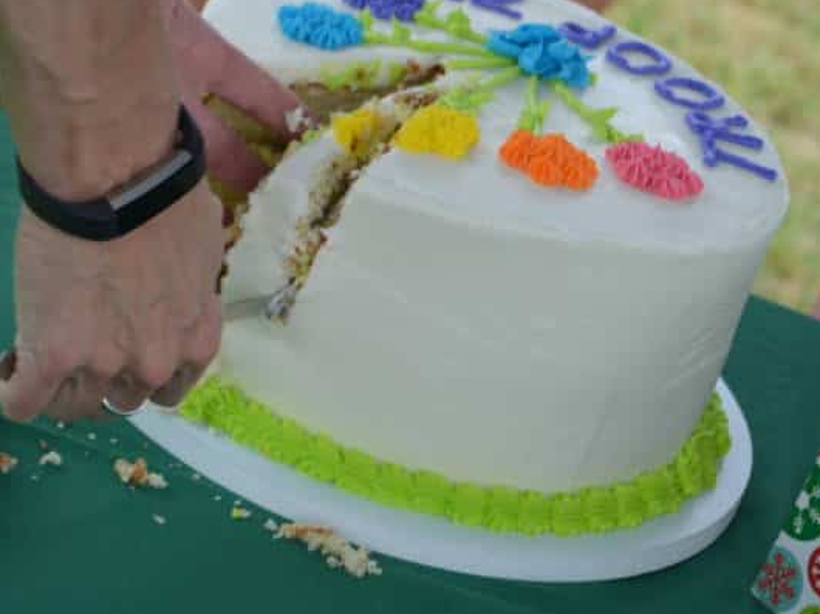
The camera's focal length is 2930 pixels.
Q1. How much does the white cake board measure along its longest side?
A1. 0.26 m or so.

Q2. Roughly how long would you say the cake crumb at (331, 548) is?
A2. It's about 0.05 m long.

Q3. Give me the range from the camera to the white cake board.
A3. Somewhere near 1.31 m.

